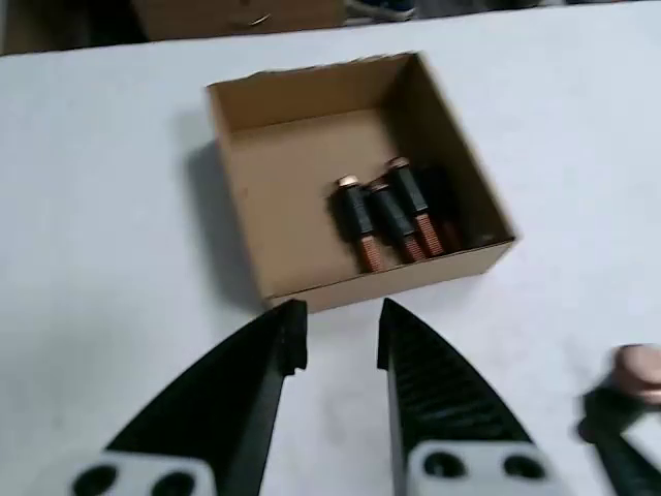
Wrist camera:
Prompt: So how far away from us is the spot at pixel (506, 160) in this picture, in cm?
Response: About 36.4 cm from the camera.

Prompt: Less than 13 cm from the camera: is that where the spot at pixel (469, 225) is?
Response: No.

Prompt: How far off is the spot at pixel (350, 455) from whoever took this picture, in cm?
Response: 26.3 cm, roughly.

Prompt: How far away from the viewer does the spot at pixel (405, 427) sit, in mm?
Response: Somewhere near 85 mm.

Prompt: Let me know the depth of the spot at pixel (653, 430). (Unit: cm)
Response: Roughly 27.5 cm from the viewpoint.

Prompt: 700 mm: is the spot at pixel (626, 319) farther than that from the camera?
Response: No.

